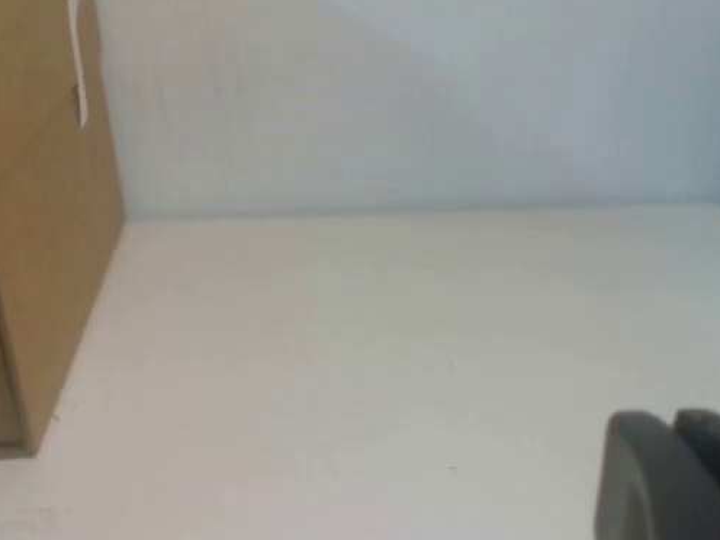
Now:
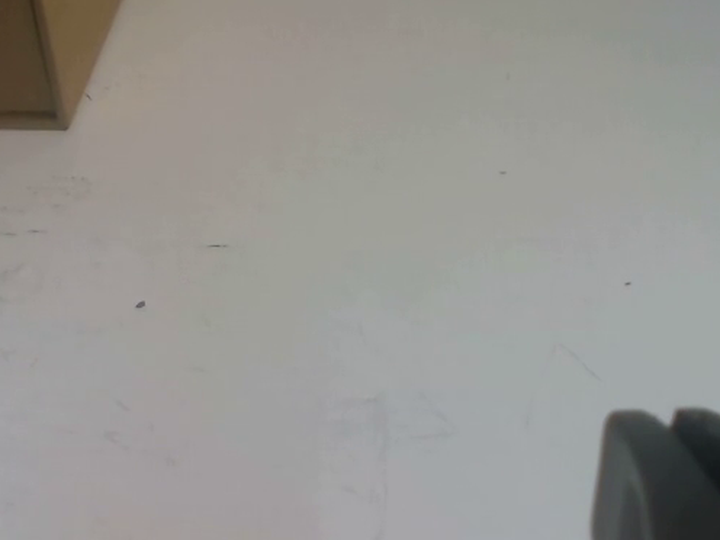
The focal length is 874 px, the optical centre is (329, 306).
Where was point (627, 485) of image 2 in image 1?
on the gripper
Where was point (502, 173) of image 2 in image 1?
[452, 470]
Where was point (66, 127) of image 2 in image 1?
[33, 453]
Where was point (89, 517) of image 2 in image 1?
out of view
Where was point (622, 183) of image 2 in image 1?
[565, 473]
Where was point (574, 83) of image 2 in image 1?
[511, 369]
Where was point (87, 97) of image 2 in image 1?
[56, 419]
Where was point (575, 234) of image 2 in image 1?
[526, 533]
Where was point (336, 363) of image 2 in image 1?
out of view
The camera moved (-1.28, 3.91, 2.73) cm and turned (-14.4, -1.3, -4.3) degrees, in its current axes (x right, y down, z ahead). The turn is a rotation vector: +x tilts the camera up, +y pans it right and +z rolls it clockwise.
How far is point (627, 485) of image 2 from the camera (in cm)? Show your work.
Match in image 1: it moves with the camera, so can't triangulate
Depth by eye ≈ 9.3 cm
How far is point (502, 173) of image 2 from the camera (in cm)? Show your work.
Match in image 1: (452, 470)
Lens distortion: small
Corrected for the turn = (452, 470) rotated by (14.4, 1.3, 4.3) degrees = (466, 258)
Disparity in y = 258 - 173 = 85 px
Pixels from centre = 258 - 306 = -48 px
Depth = (focal length × move down - pixels from centre × move ahead) / disparity = (874 × 3.91 - (-48) × 2.73) / 85 = (3417.34 - (-131.04)) / 85 = 3548.38 / 85 = 41.7 cm
